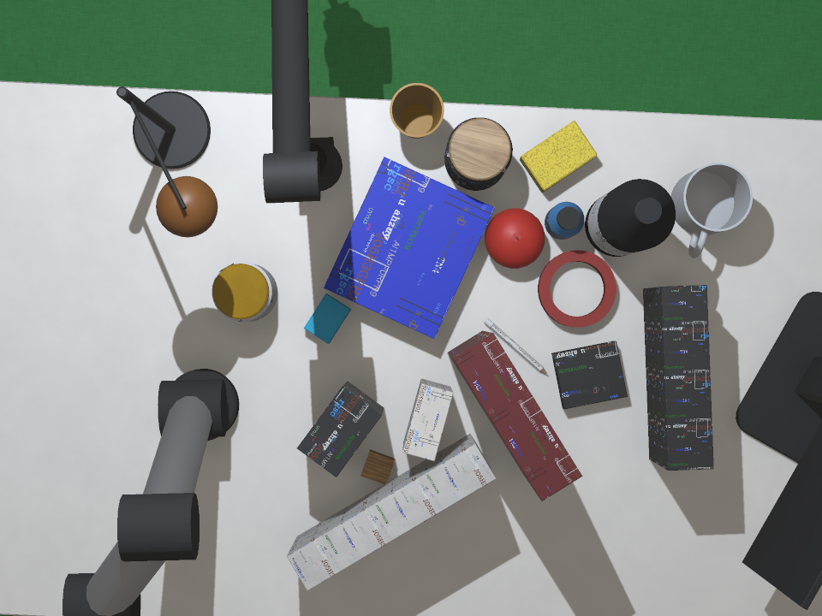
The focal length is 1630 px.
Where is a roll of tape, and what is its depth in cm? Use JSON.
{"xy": [606, 282], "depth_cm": 222.5}
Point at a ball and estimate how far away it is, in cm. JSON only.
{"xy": [194, 204], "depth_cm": 185.2}
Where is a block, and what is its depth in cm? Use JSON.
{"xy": [378, 467], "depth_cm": 221.9}
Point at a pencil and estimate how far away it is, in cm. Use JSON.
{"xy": [515, 346], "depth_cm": 224.0}
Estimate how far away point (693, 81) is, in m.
3.123
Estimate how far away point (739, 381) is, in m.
2.248
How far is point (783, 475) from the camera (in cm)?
224.7
